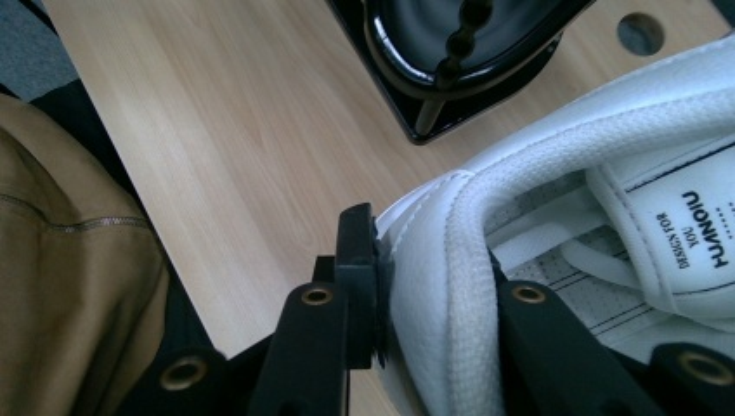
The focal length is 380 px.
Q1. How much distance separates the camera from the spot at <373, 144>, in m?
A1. Approximately 0.360 meters.

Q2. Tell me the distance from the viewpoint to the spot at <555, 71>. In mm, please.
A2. Approximately 376 millimeters.

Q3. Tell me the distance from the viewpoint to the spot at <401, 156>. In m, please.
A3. Approximately 0.358 meters.

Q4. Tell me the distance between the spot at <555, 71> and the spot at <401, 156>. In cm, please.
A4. Approximately 18.1 centimeters.

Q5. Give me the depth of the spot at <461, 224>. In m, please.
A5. Approximately 0.078 meters.

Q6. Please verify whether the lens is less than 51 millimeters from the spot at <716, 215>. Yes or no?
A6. No.

